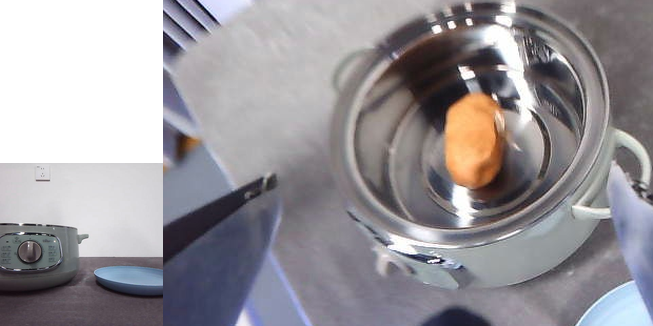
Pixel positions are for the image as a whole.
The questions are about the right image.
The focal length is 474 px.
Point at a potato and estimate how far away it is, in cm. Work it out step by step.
Position in the image: (474, 140)
Opposite edges: (444, 140), (506, 140)
Size in the image = 506 - 444 = 62 px
Actual size ≈ 5.9 cm
Depth = focal length * actual size / size in the image = 474 * 5.9 / 62 = 45.1 cm
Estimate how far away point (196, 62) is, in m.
0.716
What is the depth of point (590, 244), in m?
0.437
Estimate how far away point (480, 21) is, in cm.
44.5
